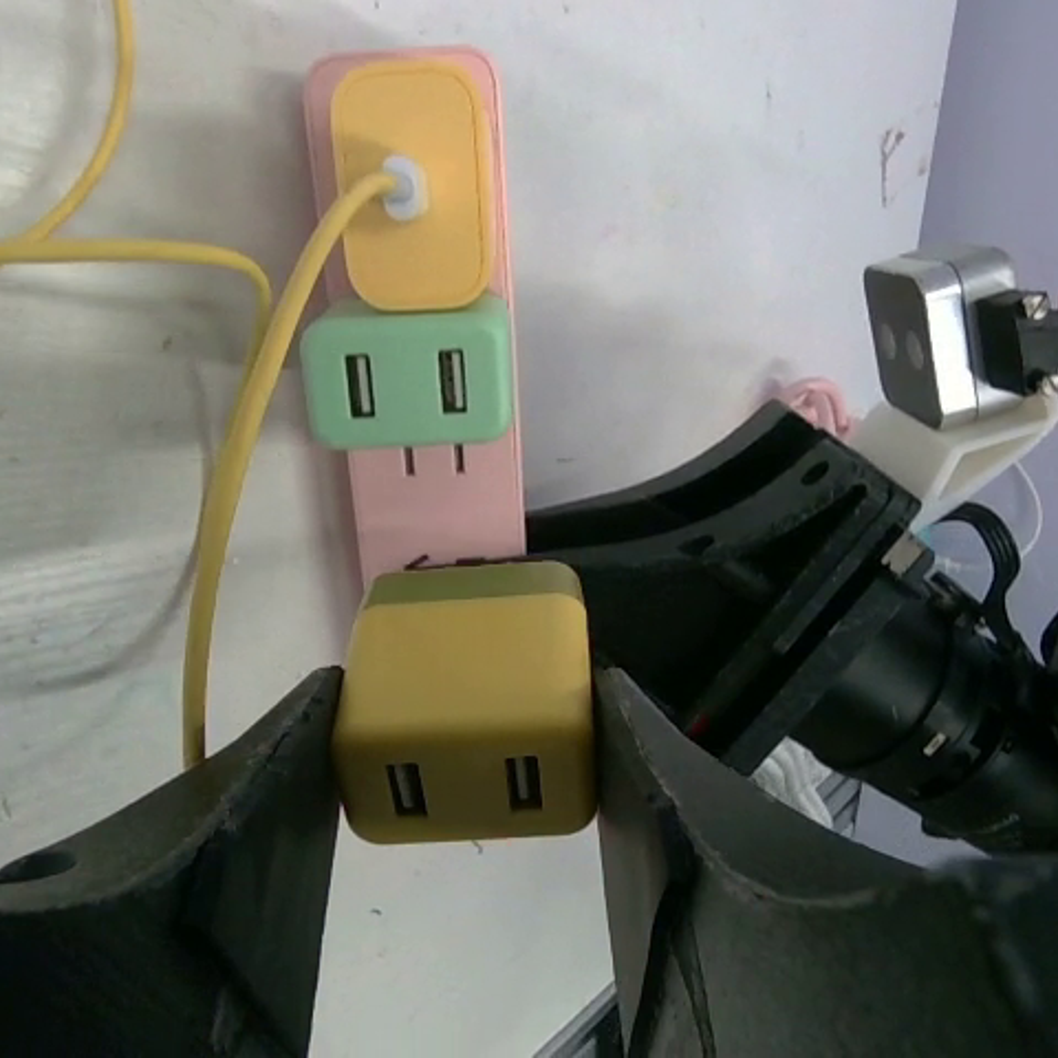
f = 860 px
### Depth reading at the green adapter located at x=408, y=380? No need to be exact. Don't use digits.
Seventeen centimetres

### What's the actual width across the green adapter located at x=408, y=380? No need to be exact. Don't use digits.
Three centimetres

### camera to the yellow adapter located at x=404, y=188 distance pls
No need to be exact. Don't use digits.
Sixteen centimetres

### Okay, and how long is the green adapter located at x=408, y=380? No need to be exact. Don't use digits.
Four centimetres

